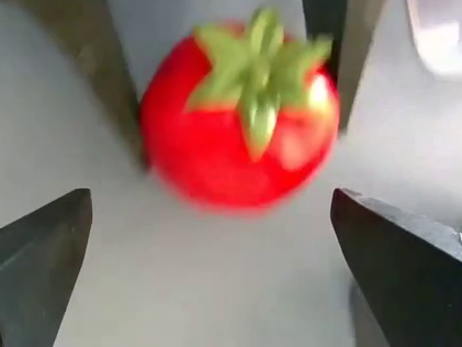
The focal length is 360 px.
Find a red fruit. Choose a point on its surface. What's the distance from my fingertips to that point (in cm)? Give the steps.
Where the fingertips would meet: at (223, 210), depth ≈ 10.9 cm
Red fruit: at (240, 105), depth ≈ 10.3 cm
Ahead = object depth - fingertip depth = 10.3 - 10.9 = -0.6 cm
Right of the fingertips ≈ 0.5 cm
Down from the fingertips ≈ -3.1 cm
Distance = sqrt(ahead^2 + right^2 + down^2) = sqrt((-0.6)^2 + 0.5^2 + (-3.1)^2) = 3.2 cm
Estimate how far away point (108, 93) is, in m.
0.118
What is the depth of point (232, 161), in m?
0.108
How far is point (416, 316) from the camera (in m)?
0.074
